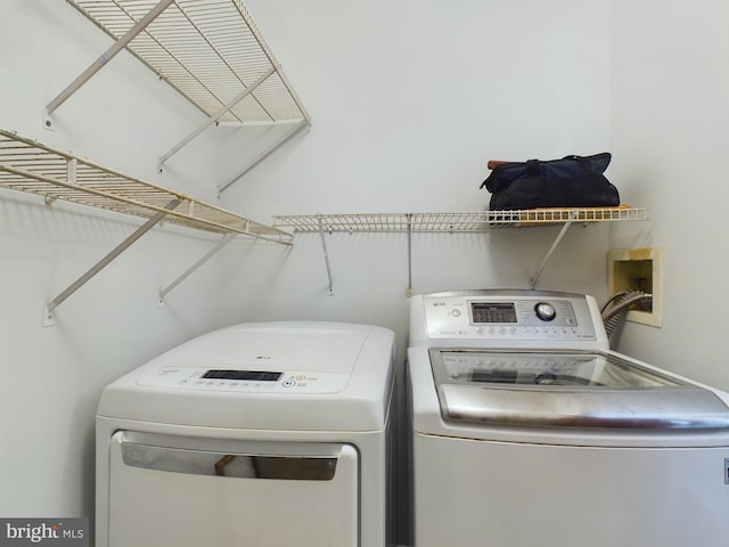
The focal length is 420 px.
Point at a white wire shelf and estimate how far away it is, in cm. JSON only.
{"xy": [451, 220], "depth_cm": 145.9}
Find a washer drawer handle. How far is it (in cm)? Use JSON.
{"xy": [228, 463], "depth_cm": 78.4}
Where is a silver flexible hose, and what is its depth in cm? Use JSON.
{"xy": [621, 309], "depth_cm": 127.6}
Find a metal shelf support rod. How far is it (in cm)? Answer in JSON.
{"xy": [108, 259], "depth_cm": 84.9}
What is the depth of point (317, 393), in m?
0.79
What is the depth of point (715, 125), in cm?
95.1
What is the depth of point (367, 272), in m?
1.50
